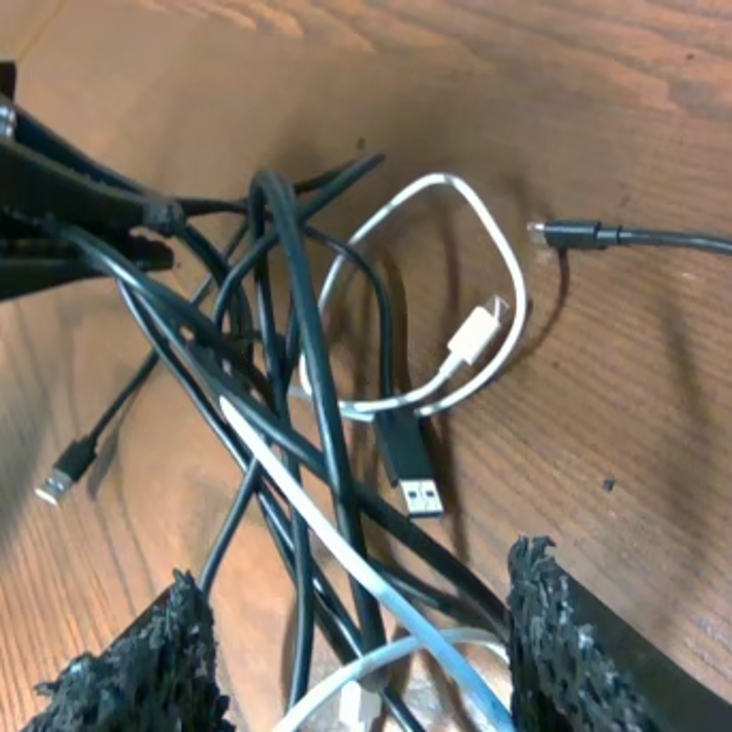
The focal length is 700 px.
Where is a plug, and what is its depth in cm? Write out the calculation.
Pixel: (77, 457)
Endpoints: (43, 500), (93, 438)
Size in the image = √((93 − 43)² + (500 − 438)²) = 80 px
Physical size ≈ 3.7 cm
Distance from the camera = focal length × physical size / size in the image = 700 × 3.7 / 80 = 32.4 cm
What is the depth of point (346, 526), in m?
0.177
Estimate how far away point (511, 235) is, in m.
0.250
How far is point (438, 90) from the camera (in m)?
0.310
